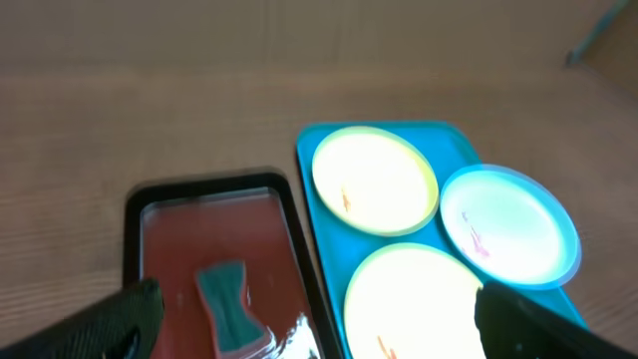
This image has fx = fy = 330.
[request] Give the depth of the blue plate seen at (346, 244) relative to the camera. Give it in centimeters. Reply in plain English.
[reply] 41.5 centimetres, roughly.
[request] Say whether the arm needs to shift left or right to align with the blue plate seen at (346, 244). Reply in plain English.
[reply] Looks like right.
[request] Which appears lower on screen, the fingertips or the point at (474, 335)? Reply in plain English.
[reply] The point at (474, 335) is lower in the image.
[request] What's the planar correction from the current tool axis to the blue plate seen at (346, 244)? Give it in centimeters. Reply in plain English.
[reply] Shift 3.3 centimetres right and 18.4 centimetres down.
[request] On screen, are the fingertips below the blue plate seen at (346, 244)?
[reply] Yes.
